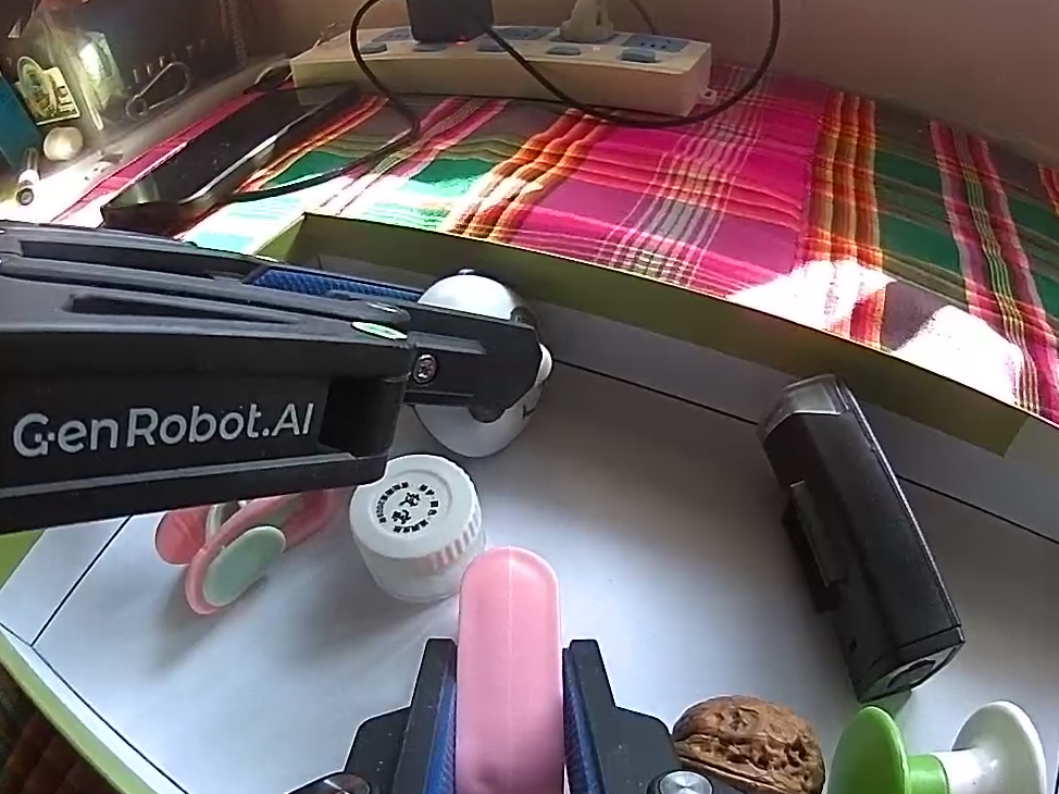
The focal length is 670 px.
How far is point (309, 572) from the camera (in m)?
0.15
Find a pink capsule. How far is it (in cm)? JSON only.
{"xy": [510, 678], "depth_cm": 10.5}
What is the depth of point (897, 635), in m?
0.10
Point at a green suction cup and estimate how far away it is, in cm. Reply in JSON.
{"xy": [934, 786], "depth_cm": 8.2}
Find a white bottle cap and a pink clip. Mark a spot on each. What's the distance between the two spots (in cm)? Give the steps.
White bottle cap: pixel (418, 525), depth ≈ 13.1 cm
Pink clip: pixel (244, 542), depth ≈ 13.7 cm
Gap across the image ≈ 3.9 cm
Depth gap = 13.7 - 13.1 = 0.6 cm
Distance = sqrt(gap across the image^2 + depth gap^2) = sqrt(3.9^2 + 0.6^2) = 3.9 cm
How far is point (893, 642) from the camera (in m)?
0.10
